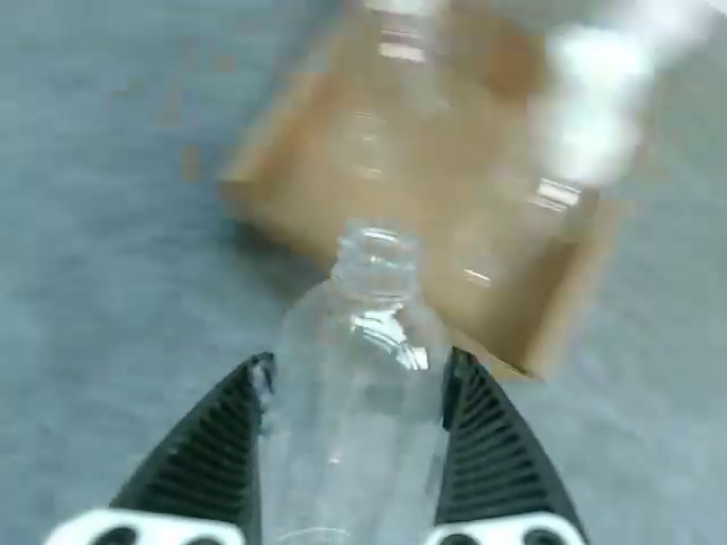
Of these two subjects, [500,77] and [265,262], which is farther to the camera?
[500,77]

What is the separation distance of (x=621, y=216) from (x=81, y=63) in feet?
0.98

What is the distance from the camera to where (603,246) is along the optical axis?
0.28 meters

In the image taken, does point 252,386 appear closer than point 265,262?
Yes

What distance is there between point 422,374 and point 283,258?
0.13 meters

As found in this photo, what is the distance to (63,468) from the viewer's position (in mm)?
214

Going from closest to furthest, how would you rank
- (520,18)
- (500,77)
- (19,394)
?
1. (19,394)
2. (500,77)
3. (520,18)

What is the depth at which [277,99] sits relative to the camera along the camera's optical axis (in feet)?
0.90

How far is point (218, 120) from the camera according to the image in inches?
10.51

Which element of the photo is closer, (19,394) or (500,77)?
(19,394)

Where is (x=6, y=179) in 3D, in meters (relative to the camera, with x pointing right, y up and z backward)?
(-0.176, 0.044, -0.243)

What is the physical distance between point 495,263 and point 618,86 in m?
0.14

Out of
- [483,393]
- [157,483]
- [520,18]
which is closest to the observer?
[157,483]

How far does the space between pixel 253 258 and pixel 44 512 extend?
0.14m

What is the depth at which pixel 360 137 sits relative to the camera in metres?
0.27

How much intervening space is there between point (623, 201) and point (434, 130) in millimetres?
114

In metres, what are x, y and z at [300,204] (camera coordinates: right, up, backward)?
(-0.039, 0.035, -0.260)

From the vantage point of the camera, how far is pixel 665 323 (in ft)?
0.90

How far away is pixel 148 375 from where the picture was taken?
229 millimetres

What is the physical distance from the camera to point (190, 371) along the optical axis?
0.763 ft

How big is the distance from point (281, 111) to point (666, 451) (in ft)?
0.82

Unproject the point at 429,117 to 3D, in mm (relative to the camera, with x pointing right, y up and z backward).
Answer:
(30, 86, -284)

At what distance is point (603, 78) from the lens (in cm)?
31.0
